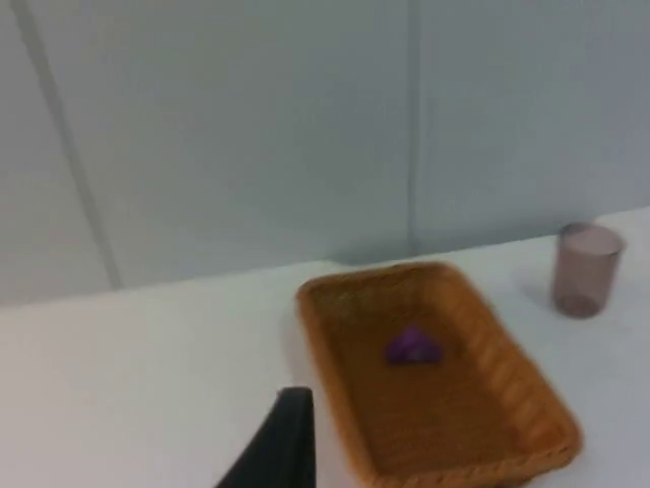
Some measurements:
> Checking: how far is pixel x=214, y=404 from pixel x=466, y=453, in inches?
10.0 inches
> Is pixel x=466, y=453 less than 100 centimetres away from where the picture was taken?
Yes
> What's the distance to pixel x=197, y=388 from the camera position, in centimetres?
66.2 centimetres
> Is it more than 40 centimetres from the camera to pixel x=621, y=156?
Yes
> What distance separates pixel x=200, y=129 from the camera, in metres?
0.738 metres
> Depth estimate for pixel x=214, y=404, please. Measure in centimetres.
64.3 centimetres
